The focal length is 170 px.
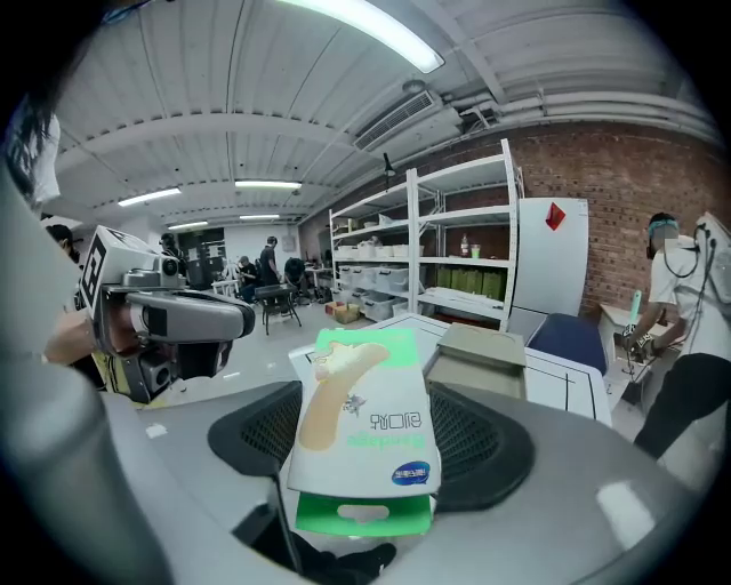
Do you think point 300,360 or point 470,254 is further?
point 470,254

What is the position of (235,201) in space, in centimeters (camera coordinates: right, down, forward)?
(-344.9, -253.1, 365.6)

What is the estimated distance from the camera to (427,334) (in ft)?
2.062

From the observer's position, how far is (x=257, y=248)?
511.5 cm

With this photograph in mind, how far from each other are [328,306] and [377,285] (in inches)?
42.78

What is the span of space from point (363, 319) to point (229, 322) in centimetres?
279.8

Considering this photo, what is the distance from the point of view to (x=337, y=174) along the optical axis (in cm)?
325.5

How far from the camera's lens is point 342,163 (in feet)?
9.255

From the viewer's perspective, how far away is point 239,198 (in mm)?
3486

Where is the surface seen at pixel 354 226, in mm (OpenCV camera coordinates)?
(-172, -1216, 2908)

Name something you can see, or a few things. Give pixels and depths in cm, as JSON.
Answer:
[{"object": "container", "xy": [480, 353], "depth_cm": 38.3}]

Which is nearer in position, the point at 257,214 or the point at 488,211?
the point at 488,211

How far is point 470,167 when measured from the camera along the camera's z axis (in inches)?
44.65

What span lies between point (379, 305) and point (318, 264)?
316.0 centimetres

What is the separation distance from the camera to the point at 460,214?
4.322 ft

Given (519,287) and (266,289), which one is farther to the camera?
(266,289)

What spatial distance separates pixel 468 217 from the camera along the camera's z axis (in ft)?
4.539

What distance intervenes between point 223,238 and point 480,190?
6940mm
